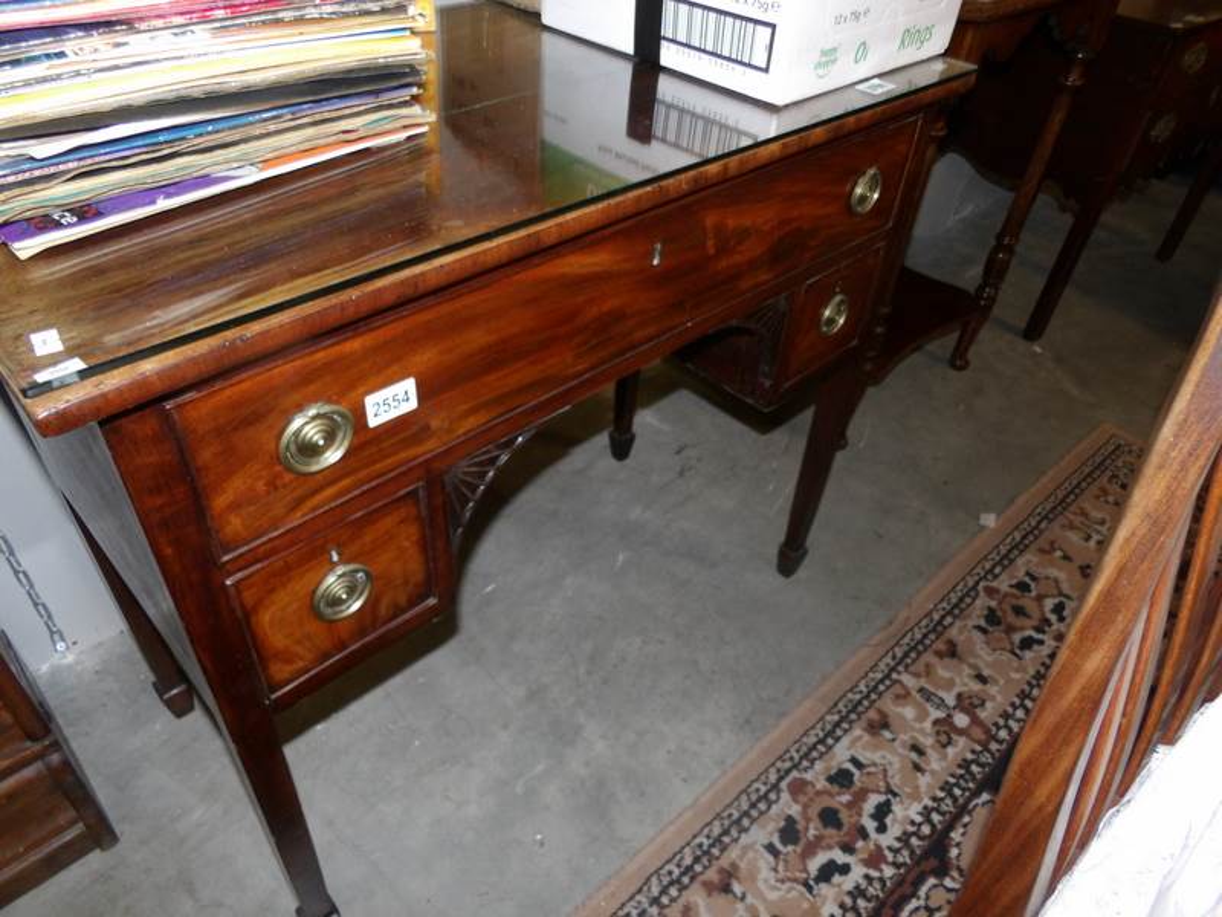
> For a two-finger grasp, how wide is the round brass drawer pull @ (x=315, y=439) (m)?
About 0.062 m across.
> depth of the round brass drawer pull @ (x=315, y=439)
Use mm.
Looks like 907 mm.
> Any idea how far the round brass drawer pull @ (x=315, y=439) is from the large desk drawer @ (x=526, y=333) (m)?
It's about 0.204 m.
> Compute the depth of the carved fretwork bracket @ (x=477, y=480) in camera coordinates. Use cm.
Roughly 107.6 cm.
